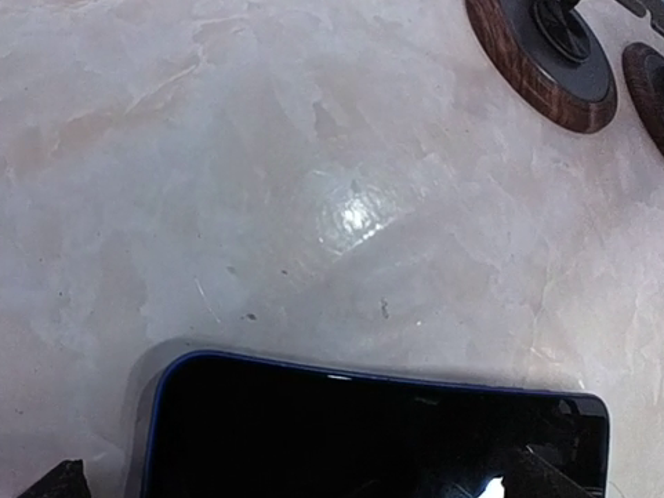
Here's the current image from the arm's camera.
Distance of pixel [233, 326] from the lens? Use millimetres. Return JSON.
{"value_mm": 117}

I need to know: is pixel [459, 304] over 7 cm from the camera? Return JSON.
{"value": true}

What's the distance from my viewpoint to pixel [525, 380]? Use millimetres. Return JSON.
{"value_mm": 147}

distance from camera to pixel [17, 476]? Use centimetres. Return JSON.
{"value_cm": 8.7}

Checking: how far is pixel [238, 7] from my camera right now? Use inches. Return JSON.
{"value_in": 5.7}

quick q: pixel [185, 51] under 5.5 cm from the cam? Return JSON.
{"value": false}

